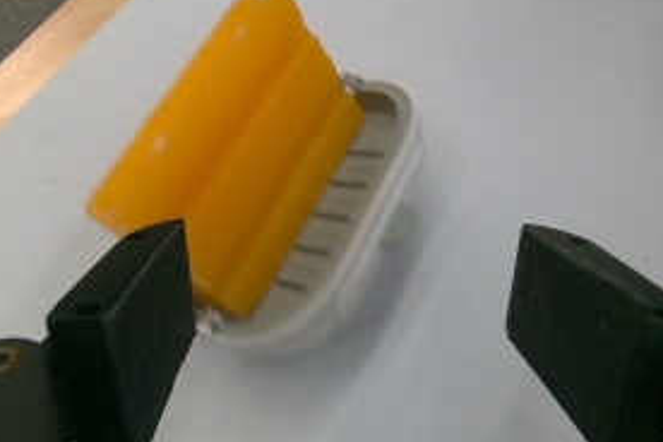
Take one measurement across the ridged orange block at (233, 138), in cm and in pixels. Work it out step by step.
Actual size ≈ 7.1 cm
Edges: (169, 93), (318, 199)
Size in the image = √((318 - 169)² + (199 - 93)²) = 183 px
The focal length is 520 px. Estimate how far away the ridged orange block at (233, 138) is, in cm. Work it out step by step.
Distance = focal length × actual size / size in the image = 520 × 7.1 / 183 = 20.2 cm
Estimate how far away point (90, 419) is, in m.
0.078
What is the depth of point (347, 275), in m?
0.201
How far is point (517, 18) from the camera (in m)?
0.294
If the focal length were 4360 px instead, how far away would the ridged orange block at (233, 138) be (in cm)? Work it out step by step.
Distance = focal length × actual size / size in the image = 4360 × 7.1 / 183 = 169.2 cm
